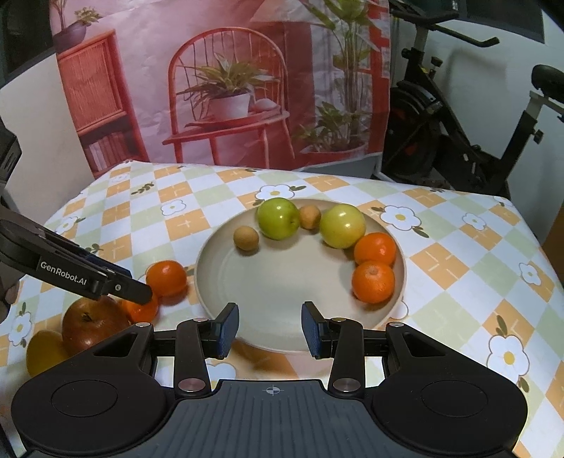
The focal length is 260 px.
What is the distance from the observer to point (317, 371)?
0.183 m

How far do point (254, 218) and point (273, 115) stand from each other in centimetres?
72.7

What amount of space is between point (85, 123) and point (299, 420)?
0.934m

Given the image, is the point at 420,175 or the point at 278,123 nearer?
the point at 278,123

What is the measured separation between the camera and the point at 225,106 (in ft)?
2.604

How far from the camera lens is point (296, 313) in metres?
0.221

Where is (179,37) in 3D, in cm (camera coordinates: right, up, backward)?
(-27.8, 64.4, -58.3)

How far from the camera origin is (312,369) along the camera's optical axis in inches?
7.29

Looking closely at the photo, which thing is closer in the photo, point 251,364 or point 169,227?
point 251,364

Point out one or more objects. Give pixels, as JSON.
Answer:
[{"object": "plate", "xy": [219, 307]}]

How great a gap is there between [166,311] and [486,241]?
0.394 metres

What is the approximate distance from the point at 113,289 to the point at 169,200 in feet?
0.821

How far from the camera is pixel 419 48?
2.485ft

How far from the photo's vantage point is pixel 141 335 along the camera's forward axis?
0.079m

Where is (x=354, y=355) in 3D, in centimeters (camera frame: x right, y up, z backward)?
(2.5, -3.3, -7.1)

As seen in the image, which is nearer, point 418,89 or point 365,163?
point 418,89

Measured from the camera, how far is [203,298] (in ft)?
0.711

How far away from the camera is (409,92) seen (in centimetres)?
92.8
